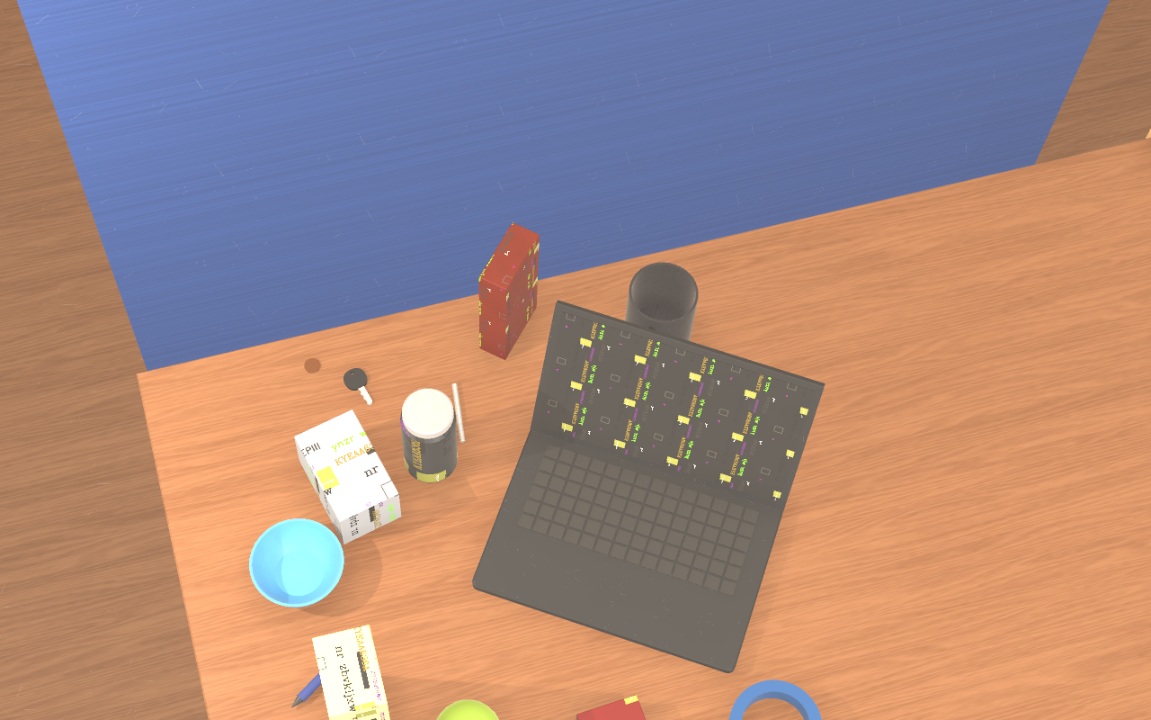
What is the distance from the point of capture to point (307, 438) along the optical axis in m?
2.20

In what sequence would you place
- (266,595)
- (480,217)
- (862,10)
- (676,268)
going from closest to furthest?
(266,595), (676,268), (862,10), (480,217)

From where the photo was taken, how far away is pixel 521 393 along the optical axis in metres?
2.31

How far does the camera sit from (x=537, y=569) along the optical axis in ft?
7.21

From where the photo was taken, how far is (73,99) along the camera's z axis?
7.053ft

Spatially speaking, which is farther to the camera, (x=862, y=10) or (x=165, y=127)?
(x=862, y=10)

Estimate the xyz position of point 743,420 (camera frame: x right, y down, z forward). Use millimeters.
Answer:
(192, 70, 2181)

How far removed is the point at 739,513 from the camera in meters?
2.24

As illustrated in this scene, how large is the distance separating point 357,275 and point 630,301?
0.55 meters

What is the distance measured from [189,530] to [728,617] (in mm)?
634

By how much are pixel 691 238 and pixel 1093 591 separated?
2.900ft

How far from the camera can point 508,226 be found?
8.749 ft

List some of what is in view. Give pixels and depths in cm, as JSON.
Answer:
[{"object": "box", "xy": [508, 291], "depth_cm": 219.2}]

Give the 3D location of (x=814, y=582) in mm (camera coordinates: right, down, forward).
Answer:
(278, 259, 2216)

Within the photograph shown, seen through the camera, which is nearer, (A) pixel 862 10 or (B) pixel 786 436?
(B) pixel 786 436

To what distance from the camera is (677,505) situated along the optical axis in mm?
2241

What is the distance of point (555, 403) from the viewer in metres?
2.24

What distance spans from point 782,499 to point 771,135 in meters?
0.64
